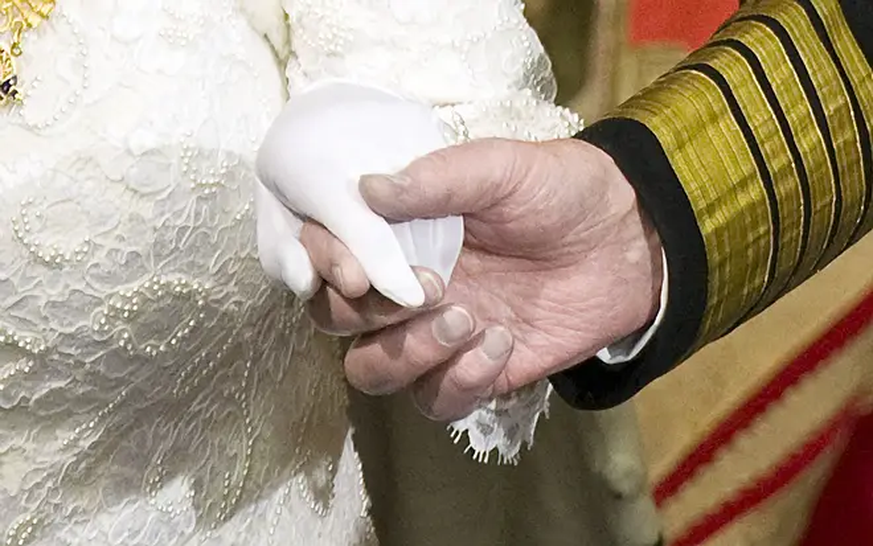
camera to the white glove distance pls
Report lengths in cm. Answer in a sentence.
Answer:
It's 66.8 cm away.
Would the white glove make it through a 3.9 cm-wide passage?
Answer:
no
